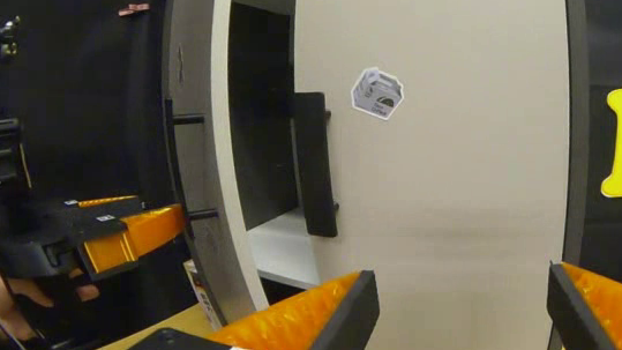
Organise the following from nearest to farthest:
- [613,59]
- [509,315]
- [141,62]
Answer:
[509,315], [613,59], [141,62]

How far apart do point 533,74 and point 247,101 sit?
50.5 cm

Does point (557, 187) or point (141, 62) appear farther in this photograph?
point (141, 62)

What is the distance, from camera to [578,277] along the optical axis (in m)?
0.108

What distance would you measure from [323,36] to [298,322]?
0.278 meters

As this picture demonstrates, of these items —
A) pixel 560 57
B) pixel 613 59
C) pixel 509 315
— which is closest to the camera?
pixel 560 57

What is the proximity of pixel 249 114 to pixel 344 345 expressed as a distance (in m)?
0.585

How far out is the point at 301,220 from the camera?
726mm

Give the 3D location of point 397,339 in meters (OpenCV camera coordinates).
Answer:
(0.077, 0.214, 0.380)

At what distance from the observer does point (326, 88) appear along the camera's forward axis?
0.325 metres

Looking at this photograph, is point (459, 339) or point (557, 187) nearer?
point (557, 187)

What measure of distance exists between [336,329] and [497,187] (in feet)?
0.733

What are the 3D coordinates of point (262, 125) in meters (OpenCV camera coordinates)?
(-0.094, -0.100, 0.694)

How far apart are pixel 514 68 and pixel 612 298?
22.3cm

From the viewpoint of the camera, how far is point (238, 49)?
0.602m

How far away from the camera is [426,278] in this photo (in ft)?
1.094

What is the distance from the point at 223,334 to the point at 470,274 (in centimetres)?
26.9

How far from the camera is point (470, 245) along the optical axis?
30.3cm

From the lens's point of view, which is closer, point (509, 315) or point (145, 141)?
point (509, 315)

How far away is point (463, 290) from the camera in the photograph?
0.320 meters

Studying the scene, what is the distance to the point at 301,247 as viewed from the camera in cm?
59.8

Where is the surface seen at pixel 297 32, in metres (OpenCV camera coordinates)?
(-0.020, -0.147, 0.328)

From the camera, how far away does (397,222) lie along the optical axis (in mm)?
328
